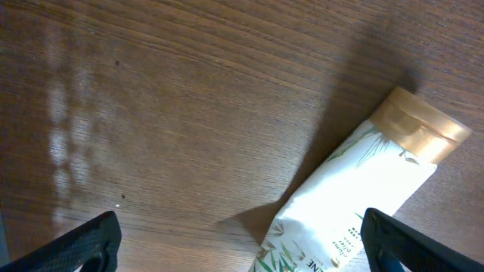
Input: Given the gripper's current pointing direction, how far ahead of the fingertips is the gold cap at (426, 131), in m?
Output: Roughly 0.051m
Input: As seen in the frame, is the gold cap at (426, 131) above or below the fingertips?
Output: Above
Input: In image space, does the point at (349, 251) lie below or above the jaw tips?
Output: Below
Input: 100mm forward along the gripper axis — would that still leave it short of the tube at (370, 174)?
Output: Nope
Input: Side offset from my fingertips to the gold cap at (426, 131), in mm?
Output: Right by 102mm
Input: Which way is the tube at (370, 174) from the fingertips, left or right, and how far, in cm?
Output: Right by 8.2cm
